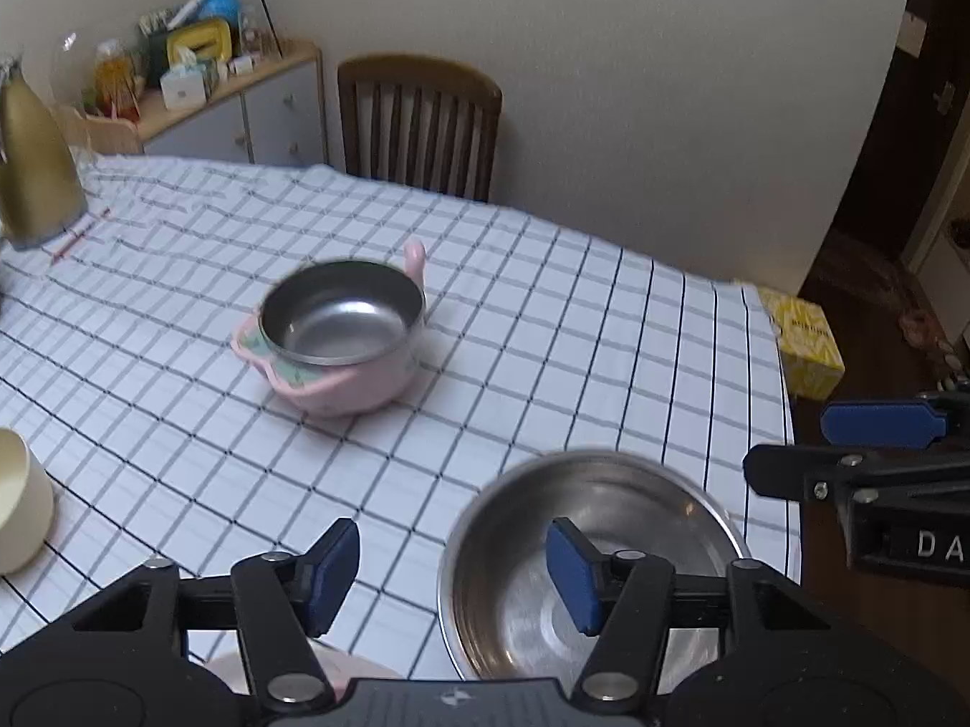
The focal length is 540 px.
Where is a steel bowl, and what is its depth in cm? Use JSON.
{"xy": [338, 313], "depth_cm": 42.7}
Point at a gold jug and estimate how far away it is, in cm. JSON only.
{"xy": [31, 174], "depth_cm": 50.3}
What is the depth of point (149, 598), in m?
0.077
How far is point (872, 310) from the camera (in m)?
1.792
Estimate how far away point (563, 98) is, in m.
1.012
